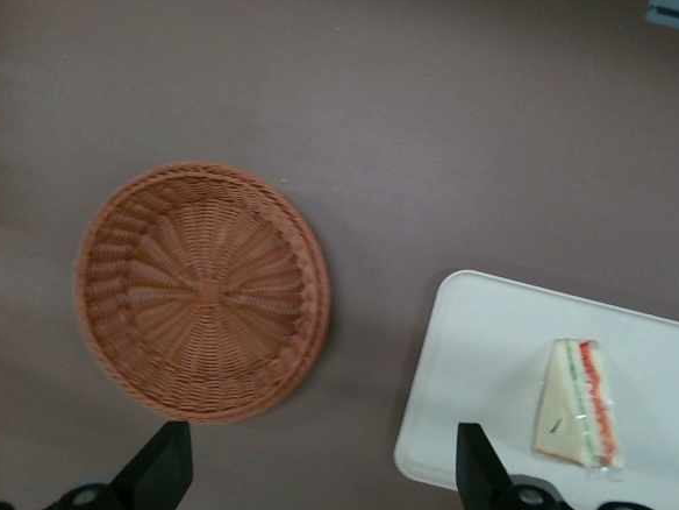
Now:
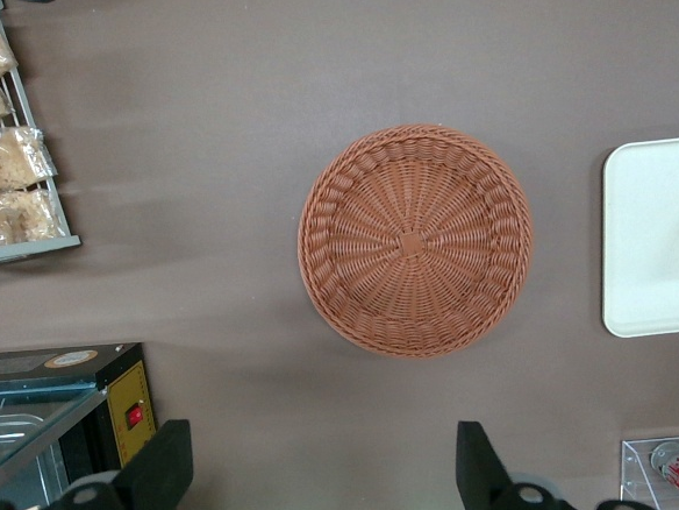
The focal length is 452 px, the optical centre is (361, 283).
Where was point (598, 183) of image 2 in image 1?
[432, 301]
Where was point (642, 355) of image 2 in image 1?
[430, 506]
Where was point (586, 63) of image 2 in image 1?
[453, 172]
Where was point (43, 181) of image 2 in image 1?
out of view
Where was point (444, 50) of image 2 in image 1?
[311, 107]
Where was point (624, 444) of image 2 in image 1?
out of view
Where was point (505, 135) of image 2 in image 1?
[348, 215]
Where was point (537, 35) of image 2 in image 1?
[411, 126]
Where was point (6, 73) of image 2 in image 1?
out of view
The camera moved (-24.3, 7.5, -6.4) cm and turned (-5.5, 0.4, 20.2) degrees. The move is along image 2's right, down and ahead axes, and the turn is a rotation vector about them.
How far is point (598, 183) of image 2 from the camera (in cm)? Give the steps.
Match in image 1: (432, 301)
Lens distortion: small
With the camera's turn undone = (432, 301) rotated by (5.5, -0.4, -20.2) degrees = (423, 233)
Parallax in x = 423 - 598 = -175 px
Pixels from centre = 423 - 361 = 62 px
Depth = (focal length * move right - pixels from centre * move ahead) / parallax = (452 * (-24.3) - 62 * (-6.4)) / (-175) = (-10983.6 - (-396.8)) / (-175) = -10586.8 / (-175) = 60.5 cm
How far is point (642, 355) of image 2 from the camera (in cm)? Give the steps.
Match in image 1: (430, 506)
Lens distortion: small
With the camera's turn undone = (430, 506) rotated by (5.5, -0.4, -20.2) degrees = (487, 420)
Parallax in x = 487 - 642 = -155 px
Pixels from centre = 487 - 361 = 126 px
Depth = (focal length * move right - pixels from centre * move ahead) / parallax = (452 * (-24.3) - 126 * (-6.4)) / (-155) = (-10983.6 - (-806.4)) / (-155) = -10177.2 / (-155) = 65.7 cm
